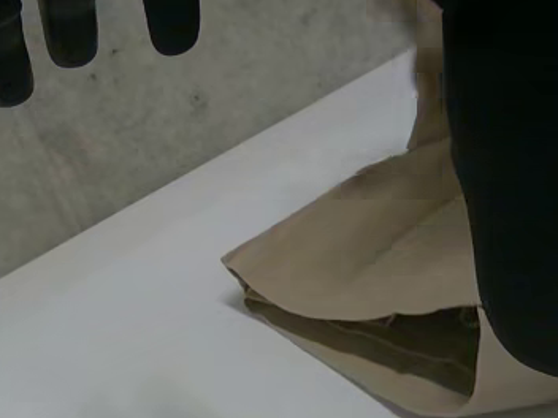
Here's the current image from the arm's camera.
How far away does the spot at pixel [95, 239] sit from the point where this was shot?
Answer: 25.9 inches
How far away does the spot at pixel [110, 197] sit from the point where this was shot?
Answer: 28.9 inches
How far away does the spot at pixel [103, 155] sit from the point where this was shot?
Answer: 28.6 inches
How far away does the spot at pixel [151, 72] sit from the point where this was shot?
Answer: 29.8 inches
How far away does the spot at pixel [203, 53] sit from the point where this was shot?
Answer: 31.4 inches
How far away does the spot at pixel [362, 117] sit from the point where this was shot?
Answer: 27.9 inches
